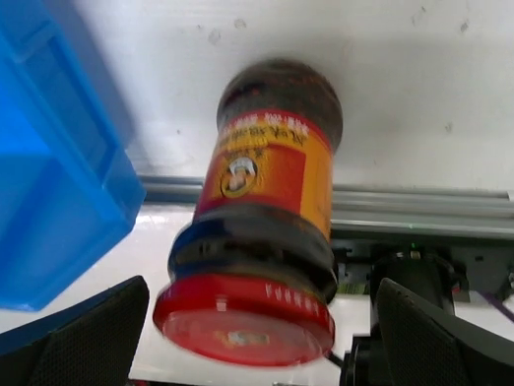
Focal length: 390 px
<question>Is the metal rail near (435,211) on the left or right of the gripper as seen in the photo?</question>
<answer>right</answer>
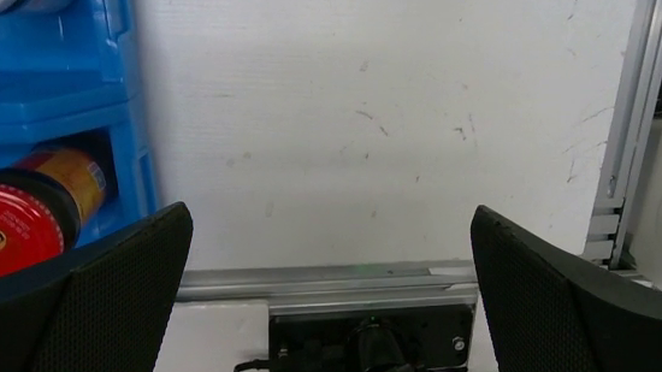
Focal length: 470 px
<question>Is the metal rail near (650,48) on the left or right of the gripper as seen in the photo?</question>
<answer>right</answer>
